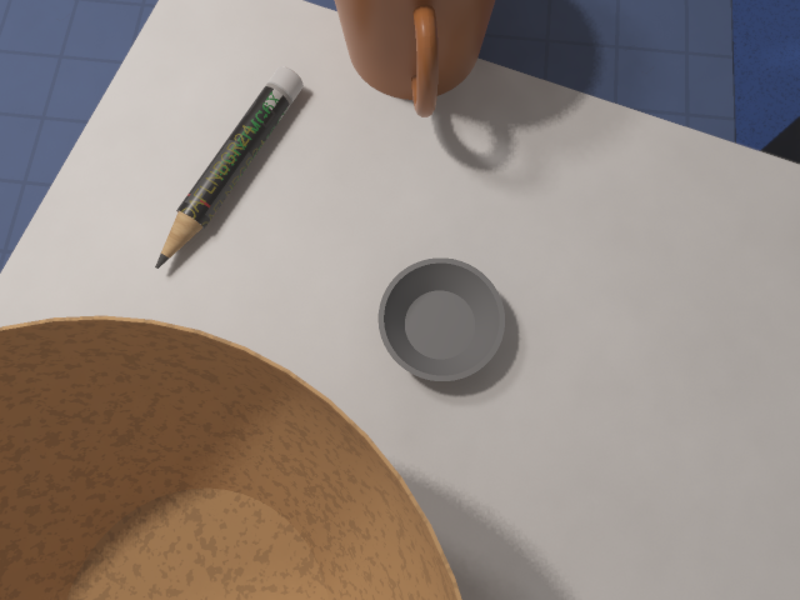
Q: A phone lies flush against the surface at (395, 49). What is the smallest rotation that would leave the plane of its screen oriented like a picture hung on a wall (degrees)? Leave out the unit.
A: 4
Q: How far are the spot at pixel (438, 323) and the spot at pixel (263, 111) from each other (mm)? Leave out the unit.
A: 150
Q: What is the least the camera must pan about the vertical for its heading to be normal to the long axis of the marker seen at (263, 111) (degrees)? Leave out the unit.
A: 60
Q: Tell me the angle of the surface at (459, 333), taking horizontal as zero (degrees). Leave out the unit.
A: 0
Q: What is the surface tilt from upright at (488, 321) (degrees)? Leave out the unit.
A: 36
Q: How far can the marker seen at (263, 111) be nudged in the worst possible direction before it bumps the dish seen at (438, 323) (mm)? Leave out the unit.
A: 104
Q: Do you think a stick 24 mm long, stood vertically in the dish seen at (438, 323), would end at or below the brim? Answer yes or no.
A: No.
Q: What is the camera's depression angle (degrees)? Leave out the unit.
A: 75
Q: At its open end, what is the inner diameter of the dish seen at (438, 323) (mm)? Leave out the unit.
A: 57
